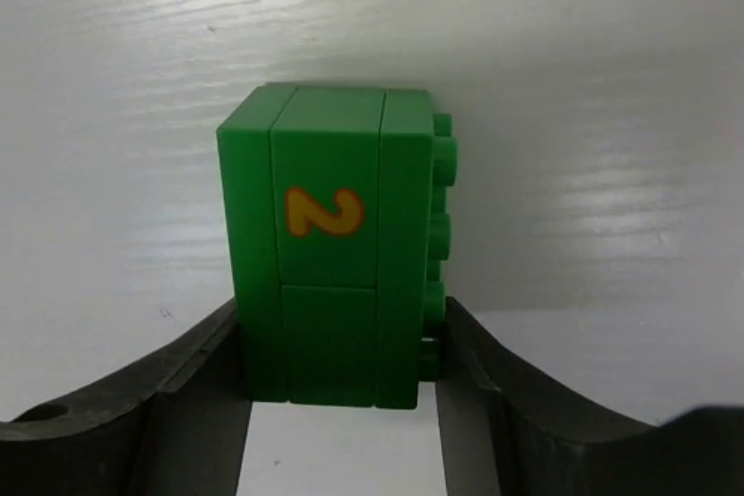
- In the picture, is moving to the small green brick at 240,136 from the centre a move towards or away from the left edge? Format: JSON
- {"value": "towards"}
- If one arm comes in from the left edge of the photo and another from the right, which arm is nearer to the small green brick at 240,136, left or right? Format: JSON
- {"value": "left"}
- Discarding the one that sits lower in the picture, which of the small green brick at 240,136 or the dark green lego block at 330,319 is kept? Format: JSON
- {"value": "the small green brick"}
